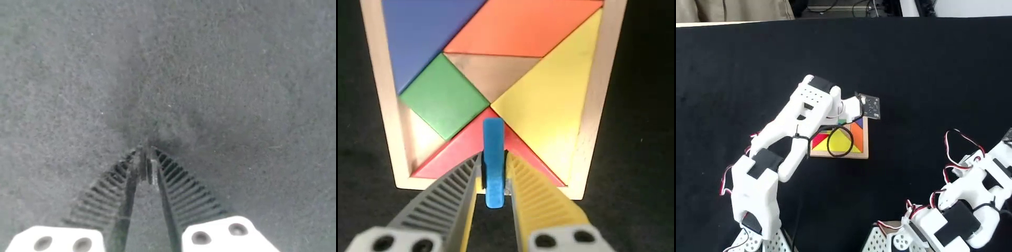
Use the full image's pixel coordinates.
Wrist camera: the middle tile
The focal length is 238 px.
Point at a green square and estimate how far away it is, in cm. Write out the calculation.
Location: (443, 97)
Opposite edges: (419, 75), (466, 124)
Size in the image = sqrt((466 - 419)**2 + (124 - 75)**2) = 68 px
True size ~ 3.7 cm
Distance = focal length * true size / size in the image = 238 * 3.7 / 68 = 13.0 cm
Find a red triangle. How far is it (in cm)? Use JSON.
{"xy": [456, 152], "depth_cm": 14.8}
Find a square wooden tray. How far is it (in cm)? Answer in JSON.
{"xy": [590, 120], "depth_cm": 13.3}
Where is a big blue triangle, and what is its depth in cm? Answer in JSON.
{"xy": [417, 37], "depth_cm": 12.0}
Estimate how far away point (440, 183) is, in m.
0.101
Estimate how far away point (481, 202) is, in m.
0.165
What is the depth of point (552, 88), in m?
0.127
